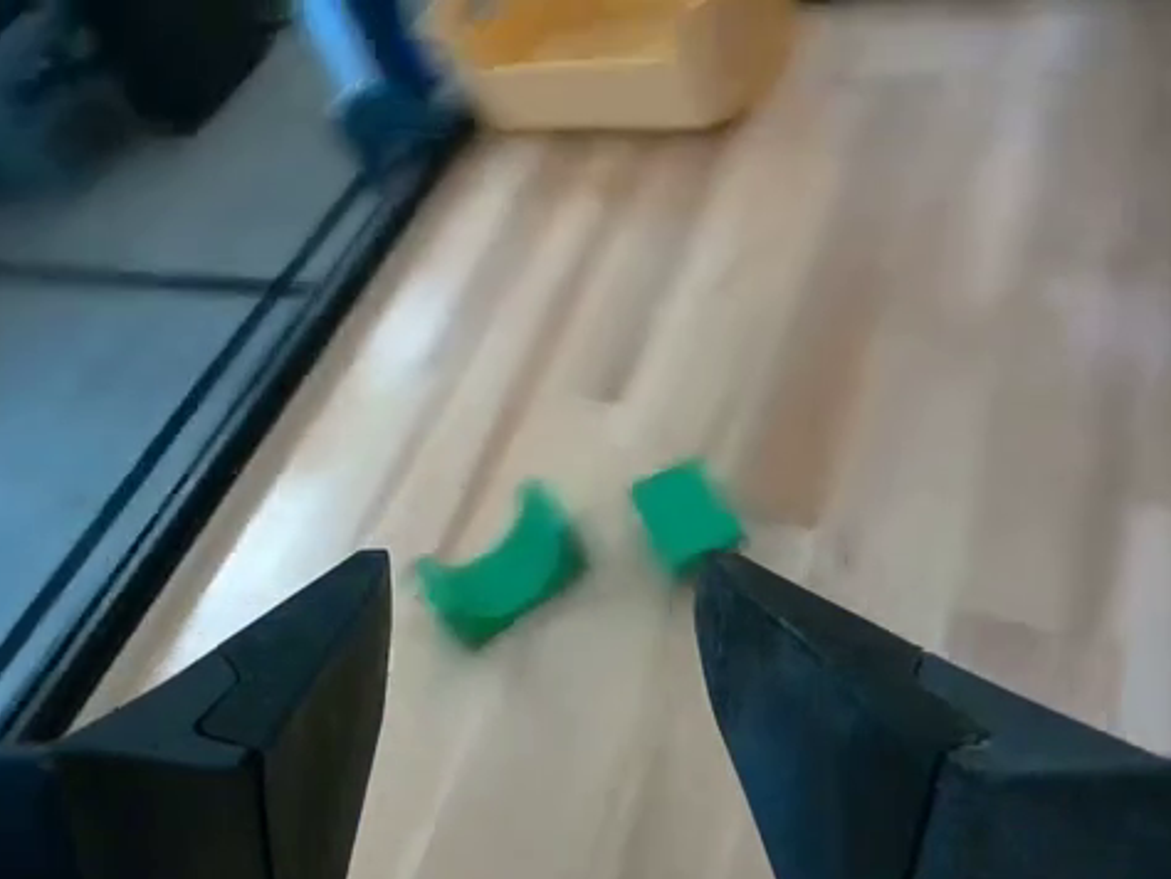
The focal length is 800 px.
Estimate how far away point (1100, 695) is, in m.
0.222
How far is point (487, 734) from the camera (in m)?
0.280
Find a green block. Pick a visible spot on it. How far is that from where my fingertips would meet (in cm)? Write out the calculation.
Where the fingertips would meet: pixel (554, 592), depth ≈ 11.0 cm
Green block: pixel (685, 514), depth ≈ 28.1 cm
Ahead = object depth - fingertip depth = 28.1 - 11.0 = 17.1 cm
Right of the fingertips ≈ 6.2 cm
Down from the fingertips ≈ 0.3 cm
Total distance = √(ahead² + right² + down²) = √(17.1² + 6.2² + 0.3²) = 18.2 cm
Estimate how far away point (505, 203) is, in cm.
47.9
